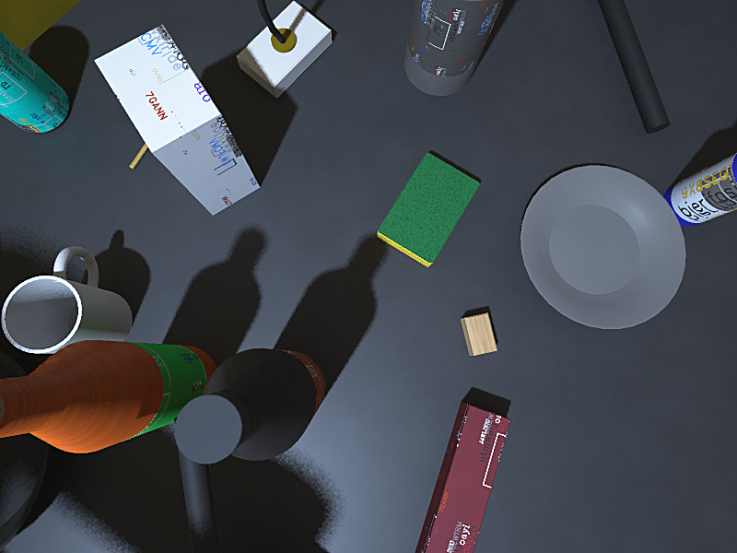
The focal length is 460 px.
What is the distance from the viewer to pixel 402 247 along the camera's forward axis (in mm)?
517

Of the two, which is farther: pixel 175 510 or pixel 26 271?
pixel 26 271

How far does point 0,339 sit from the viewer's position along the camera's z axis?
501 mm

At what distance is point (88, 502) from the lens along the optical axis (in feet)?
1.566

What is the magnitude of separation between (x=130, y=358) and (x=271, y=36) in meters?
0.405

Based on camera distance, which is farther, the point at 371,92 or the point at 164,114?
the point at 371,92

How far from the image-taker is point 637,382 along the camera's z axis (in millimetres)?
521

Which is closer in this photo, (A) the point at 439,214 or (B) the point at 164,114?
(B) the point at 164,114

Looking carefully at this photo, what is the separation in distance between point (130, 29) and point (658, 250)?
0.688 meters

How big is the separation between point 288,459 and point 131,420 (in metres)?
0.217

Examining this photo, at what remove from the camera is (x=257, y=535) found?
18.83 inches

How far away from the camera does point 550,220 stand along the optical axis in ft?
1.778

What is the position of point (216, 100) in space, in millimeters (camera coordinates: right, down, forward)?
(-184, -213, 558)

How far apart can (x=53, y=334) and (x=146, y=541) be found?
9.16 inches

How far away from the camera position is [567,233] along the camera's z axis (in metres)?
0.543

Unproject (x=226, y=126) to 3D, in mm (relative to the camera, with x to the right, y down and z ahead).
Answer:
(-122, -128, 396)

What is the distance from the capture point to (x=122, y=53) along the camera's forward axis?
381 millimetres
